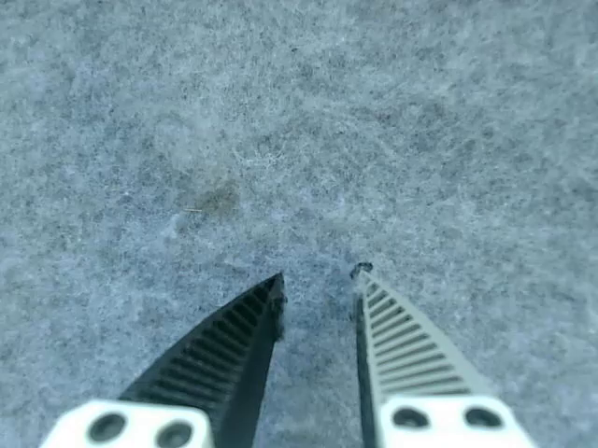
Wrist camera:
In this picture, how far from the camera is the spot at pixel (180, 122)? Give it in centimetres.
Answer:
The distance between the lens and the spot at pixel (180, 122) is 14.5cm.
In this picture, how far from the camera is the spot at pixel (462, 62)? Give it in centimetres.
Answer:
The distance between the lens and the spot at pixel (462, 62) is 12.8cm.
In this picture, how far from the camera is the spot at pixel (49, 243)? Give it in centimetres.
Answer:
The distance between the lens and the spot at pixel (49, 243) is 15.2cm.
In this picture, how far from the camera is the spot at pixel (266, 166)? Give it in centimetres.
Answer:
The distance between the lens and the spot at pixel (266, 166) is 13.7cm.
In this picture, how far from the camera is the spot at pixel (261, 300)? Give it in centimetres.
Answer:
The distance between the lens and the spot at pixel (261, 300) is 11.7cm.
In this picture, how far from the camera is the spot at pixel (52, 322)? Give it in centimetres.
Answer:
The distance between the lens and the spot at pixel (52, 322) is 14.9cm.
